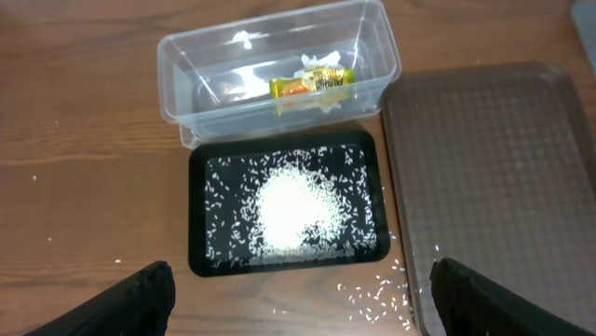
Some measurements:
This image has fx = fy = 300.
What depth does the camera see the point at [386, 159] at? approx. 458 millimeters
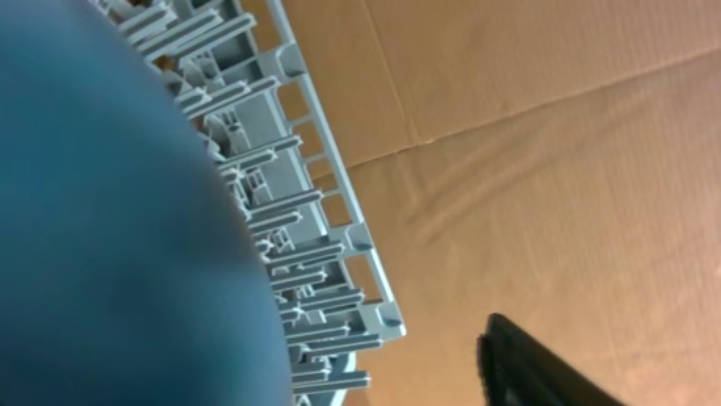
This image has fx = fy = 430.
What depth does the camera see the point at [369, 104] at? approx. 450 millimeters
